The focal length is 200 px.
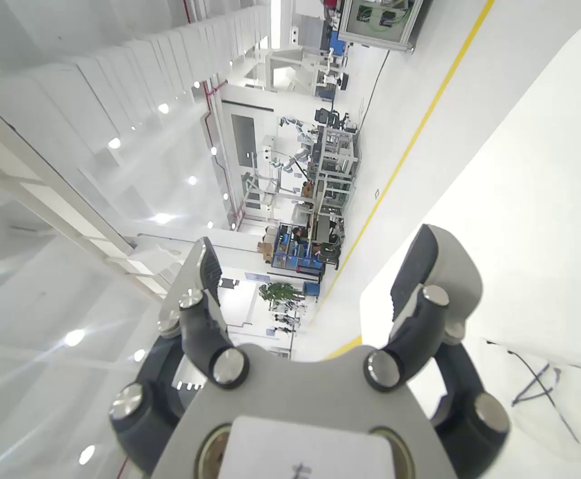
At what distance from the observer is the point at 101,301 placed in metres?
4.474

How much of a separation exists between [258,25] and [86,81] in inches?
192.73

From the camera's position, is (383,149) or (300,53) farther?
(300,53)

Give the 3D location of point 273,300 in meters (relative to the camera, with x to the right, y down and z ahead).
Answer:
(-1.027, 2.278, 6.075)

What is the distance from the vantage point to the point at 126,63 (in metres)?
3.317

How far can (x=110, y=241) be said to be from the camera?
4.155 meters

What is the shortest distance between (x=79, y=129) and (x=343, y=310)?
16.636 ft

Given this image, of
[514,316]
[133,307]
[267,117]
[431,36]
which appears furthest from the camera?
[267,117]

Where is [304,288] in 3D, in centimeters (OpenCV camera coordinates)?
(-9.3, 181.3, 570.4)

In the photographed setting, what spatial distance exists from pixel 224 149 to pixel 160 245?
3584mm

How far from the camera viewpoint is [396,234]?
2.170 m

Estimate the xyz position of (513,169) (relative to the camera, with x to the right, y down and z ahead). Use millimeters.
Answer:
(345, -92, 341)

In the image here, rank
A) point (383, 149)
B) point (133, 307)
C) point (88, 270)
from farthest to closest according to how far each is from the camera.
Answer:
point (133, 307) > point (88, 270) > point (383, 149)

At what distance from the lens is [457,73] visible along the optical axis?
1.582 metres

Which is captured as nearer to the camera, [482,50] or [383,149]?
[482,50]

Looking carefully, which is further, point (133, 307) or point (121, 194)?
point (133, 307)

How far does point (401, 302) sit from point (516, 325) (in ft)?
1.197

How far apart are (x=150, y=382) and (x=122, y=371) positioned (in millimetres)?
7631

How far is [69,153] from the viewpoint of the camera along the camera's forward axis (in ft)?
10.352

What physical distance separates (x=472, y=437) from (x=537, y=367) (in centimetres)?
36.1

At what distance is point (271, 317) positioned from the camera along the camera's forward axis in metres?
6.584

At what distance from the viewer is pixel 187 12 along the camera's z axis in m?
4.549

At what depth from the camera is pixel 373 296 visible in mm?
823
